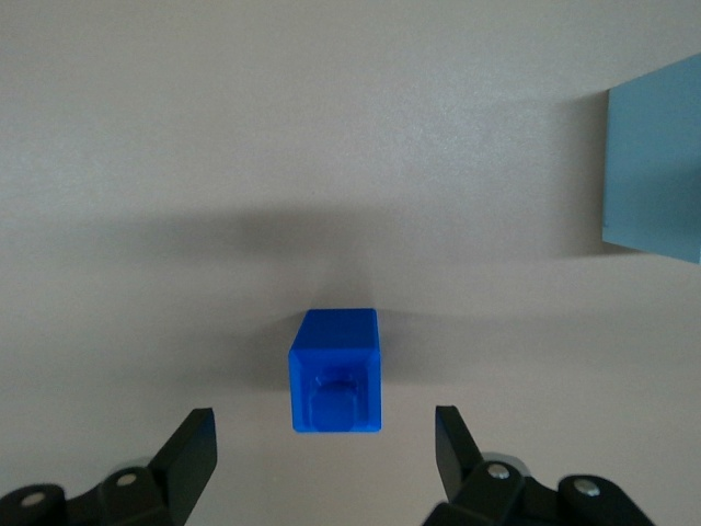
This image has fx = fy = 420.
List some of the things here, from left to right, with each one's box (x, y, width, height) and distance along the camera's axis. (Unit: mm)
blue plastic block: [289, 309, 92, 124], 202 mm
blue plastic block: [602, 55, 99, 208], 208 mm

